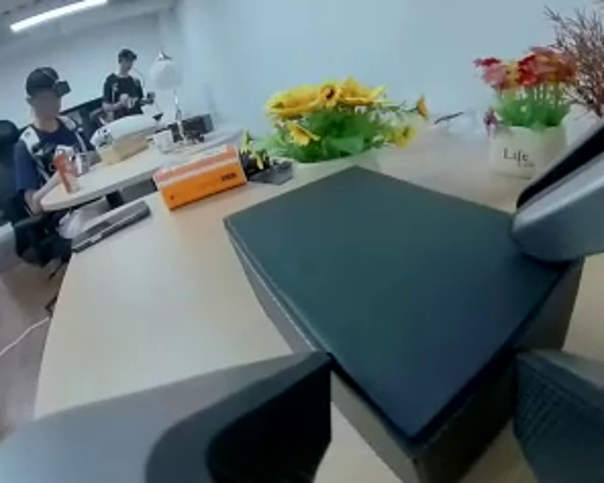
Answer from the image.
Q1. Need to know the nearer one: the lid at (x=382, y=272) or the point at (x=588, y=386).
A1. point at (x=588, y=386)

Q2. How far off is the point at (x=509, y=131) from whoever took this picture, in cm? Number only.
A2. 34.0

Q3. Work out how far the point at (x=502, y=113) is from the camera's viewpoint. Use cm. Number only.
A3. 33.7

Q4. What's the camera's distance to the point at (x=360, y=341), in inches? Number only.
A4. 4.6

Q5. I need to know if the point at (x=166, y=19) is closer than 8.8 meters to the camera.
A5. yes

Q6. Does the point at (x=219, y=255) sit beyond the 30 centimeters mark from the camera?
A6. yes

